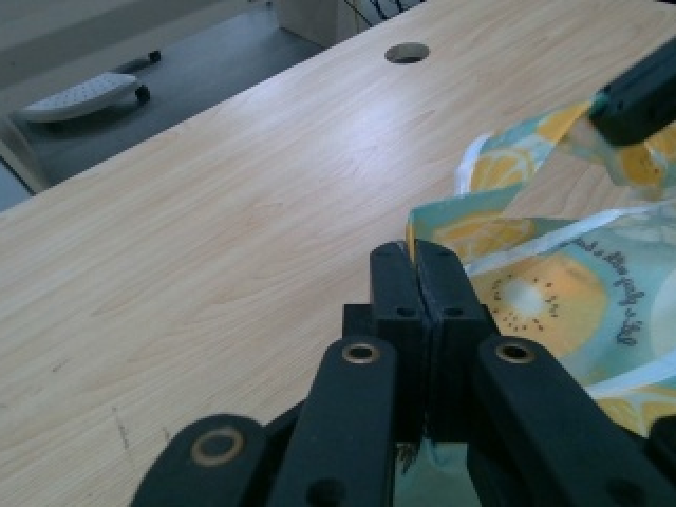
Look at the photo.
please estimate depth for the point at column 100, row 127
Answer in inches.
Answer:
roughly 65.7 in
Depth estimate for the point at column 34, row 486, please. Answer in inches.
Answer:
roughly 9.9 in
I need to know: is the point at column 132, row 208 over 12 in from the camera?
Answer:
yes
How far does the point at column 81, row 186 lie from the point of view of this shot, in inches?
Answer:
roughly 17.0 in
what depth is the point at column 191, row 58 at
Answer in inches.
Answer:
roughly 75.8 in
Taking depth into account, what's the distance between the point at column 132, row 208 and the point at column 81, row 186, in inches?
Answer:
roughly 2.9 in
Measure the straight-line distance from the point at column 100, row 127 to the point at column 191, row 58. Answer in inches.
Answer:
roughly 19.8 in
